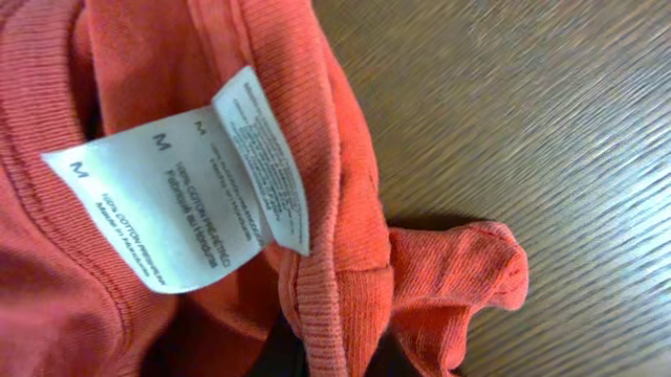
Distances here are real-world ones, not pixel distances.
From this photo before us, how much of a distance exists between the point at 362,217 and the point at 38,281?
93mm

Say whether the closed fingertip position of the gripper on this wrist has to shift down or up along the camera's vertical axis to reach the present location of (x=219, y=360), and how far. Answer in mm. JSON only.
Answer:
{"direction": "down", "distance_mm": 23}

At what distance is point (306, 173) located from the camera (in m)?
0.08

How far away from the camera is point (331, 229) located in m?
0.07

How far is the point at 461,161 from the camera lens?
0.315 feet

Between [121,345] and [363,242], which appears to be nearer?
[363,242]

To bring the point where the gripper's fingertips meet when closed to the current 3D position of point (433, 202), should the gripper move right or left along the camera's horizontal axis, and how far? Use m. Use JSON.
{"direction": "right", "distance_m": 0.029}

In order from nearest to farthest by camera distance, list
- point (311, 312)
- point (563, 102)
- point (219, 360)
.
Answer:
1. point (311, 312)
2. point (563, 102)
3. point (219, 360)

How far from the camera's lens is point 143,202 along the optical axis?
0.08m

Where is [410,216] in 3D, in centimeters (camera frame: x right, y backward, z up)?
(2.2, -10.1, -0.8)

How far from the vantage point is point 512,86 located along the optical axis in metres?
0.09

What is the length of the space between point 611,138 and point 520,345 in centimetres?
6.2

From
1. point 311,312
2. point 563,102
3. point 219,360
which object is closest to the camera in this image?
point 311,312

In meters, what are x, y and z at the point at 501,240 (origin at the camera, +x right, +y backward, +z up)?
(0.045, -0.092, -0.014)

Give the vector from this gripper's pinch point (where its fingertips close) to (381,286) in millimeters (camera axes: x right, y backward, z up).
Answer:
(11, 19, 12)

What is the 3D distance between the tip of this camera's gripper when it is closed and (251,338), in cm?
3.1

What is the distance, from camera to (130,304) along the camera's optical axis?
0.10m

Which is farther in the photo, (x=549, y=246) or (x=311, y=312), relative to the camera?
(x=549, y=246)

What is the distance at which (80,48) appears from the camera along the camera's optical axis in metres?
0.09

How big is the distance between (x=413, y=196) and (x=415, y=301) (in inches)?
1.18

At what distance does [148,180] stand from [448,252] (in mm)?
79

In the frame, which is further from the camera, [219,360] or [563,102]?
[219,360]

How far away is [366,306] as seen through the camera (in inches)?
2.81

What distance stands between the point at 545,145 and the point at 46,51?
0.438 ft

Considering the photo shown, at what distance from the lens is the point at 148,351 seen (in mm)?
111

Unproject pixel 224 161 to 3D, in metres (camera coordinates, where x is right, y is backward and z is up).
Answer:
(-0.028, -0.086, 0.007)
